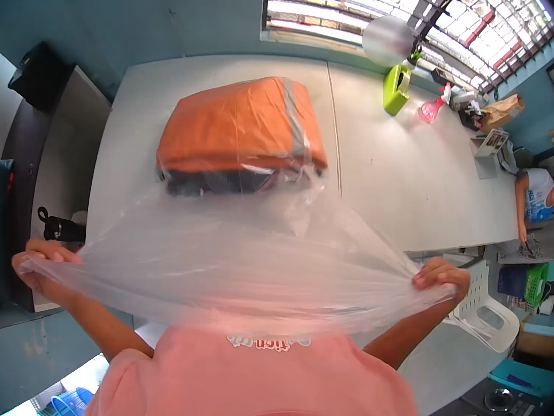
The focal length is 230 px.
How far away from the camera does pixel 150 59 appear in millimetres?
601

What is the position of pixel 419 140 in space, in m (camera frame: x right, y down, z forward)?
(0.531, -0.245, 0.691)

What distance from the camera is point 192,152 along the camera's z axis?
390mm

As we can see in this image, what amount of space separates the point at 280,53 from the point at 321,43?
15.5 cm

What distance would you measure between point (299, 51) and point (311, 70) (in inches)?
3.22

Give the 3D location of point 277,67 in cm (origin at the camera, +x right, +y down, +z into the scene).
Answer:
(1.0, -47.9, 66.9)

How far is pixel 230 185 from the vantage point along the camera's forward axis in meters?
0.39

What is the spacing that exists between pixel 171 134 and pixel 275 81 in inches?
10.82

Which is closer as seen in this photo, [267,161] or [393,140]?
[267,161]

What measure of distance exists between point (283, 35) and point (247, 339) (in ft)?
2.76

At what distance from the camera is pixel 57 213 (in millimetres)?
593

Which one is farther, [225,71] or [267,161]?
[225,71]

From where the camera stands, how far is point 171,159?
0.40m

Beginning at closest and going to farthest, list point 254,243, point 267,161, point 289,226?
point 254,243
point 289,226
point 267,161

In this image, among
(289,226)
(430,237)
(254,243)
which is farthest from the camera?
(430,237)

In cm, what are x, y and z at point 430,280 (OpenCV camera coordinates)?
(17.9, 8.3, 20.8)

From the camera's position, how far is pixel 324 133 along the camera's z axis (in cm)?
65.5

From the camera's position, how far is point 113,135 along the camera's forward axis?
1.874 ft

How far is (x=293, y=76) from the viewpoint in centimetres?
67.0

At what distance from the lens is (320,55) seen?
26.54 inches

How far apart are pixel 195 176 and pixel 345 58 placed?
70.7 cm

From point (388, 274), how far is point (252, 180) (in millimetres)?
262
